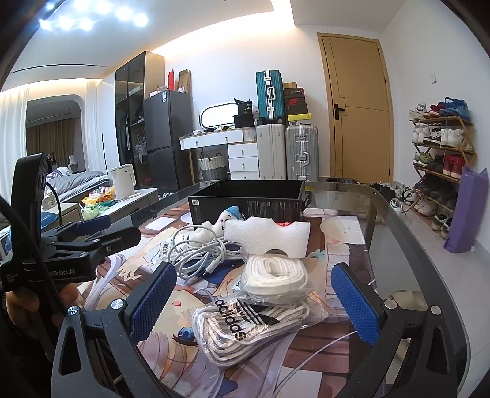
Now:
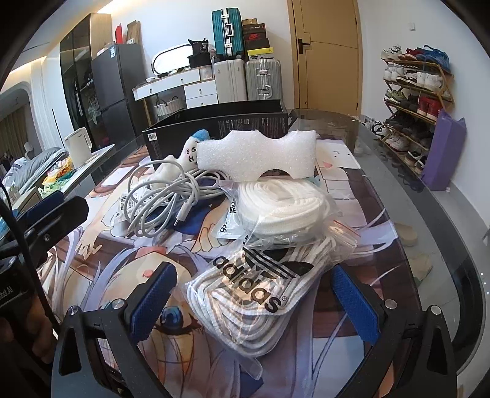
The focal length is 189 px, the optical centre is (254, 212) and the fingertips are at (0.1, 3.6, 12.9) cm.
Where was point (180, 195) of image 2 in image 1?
[211, 254]
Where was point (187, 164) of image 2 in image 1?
[220, 231]
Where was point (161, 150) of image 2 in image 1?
[201, 214]
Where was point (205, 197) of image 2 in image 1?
[229, 259]
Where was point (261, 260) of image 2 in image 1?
[246, 309]
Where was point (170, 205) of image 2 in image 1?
[203, 260]
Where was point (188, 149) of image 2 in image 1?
[222, 219]
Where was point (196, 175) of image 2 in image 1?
[226, 240]
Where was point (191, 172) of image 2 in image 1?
[222, 238]
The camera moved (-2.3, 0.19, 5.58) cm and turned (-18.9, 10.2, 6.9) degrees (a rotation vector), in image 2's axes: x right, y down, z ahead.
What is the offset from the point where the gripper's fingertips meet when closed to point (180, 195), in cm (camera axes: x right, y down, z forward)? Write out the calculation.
In image 1: (211, 254)
Lens distortion: small
Corrected for the turn = (211, 254) rotated by (18.9, -10.2, -6.9) degrees = (177, 199)
Disparity in y = 199 - 195 = 4 px, too small to triangulate
Depth ~ 16.8 cm
Right of the camera ~ -7.0 cm
Down from the camera ~ -1.6 cm
From the fingertips = (right, down, depth) - fingertips = (-7.0, -1.6, 16.8) - (0.1, 3.6, 12.9) = (-7.1, -5.2, 3.9) cm
If I closed now, would that point be between the fingertips? no
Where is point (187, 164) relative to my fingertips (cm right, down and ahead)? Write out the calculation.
In image 1: (220, 231)
Lens distortion: too large to triangulate
Depth ~ 18.2 cm
Right of the camera ~ -6.9 cm
Down from the camera ~ -5.0 cm
From the fingertips = (right, down, depth) - fingertips = (-6.9, -5.0, 18.2) - (0.1, 3.6, 12.9) = (-7.0, -8.6, 5.3) cm
If I closed now, would that point be between the fingertips? no
